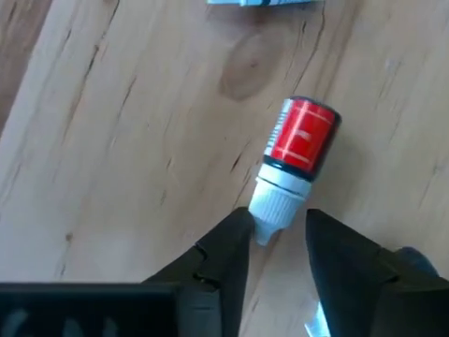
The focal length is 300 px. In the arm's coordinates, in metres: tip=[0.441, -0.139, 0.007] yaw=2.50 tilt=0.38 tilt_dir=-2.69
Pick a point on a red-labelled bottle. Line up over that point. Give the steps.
Red-labelled bottle: pixel (298, 149)
Where the gripper would land: (282, 223)
Error right in the image: about -0.004 m
Error up in the image: about 0.025 m
Image right, in the arm's axes = (cos(yaw), sin(yaw)) = (cos(2.50), sin(2.50)) = (-0.801, 0.598)
Image up, in the arm's axes = (-sin(yaw), cos(yaw)) = (-0.598, -0.801)
Move = error right * image right + error up * image up = -0.004 * (-0.801, 0.598) + 0.025 * (-0.598, -0.801) = (-0.012, -0.022) m
Goal = tip + move = (0.441, -0.139) + (-0.012, -0.022) = (0.429, -0.161) m
Length of the move = sqrt((-0.012)^2 + (-0.022)^2) = 0.025 m
Lined up already (within 0.02 m)? 0.025 >= 0.02, so no
